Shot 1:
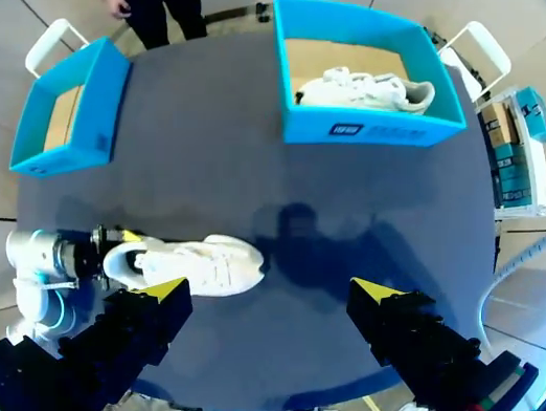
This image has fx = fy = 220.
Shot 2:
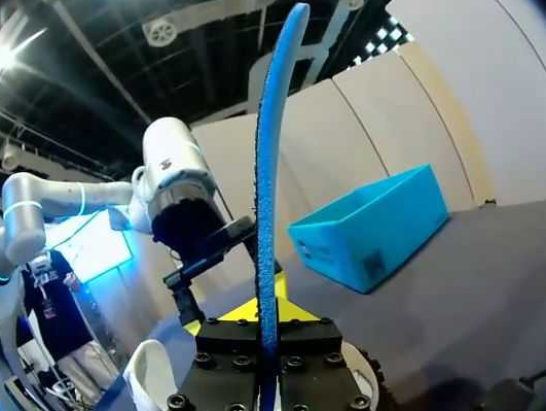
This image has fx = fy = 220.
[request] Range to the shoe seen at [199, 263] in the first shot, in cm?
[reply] Estimated at 31.1 cm.
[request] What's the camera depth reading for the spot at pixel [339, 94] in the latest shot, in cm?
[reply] That's 183.1 cm.
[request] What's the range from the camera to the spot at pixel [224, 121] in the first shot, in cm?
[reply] It's roughly 42.2 cm from the lens.
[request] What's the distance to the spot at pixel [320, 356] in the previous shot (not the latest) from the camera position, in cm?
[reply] The camera is 39.0 cm from the spot at pixel [320, 356] in the previous shot (not the latest).
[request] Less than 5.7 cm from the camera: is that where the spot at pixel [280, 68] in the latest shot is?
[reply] No
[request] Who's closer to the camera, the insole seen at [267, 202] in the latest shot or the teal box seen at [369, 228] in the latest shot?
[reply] The insole is nearer.
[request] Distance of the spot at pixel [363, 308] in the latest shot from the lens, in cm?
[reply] The depth is 29.7 cm.
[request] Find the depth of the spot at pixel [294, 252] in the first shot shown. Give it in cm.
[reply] That's 40.6 cm.
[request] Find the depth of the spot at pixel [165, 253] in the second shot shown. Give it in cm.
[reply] Its depth is about 186.9 cm.
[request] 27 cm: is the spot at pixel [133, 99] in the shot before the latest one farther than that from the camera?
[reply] Yes
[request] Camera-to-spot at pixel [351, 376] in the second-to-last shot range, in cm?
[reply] I'd estimate 38.6 cm.
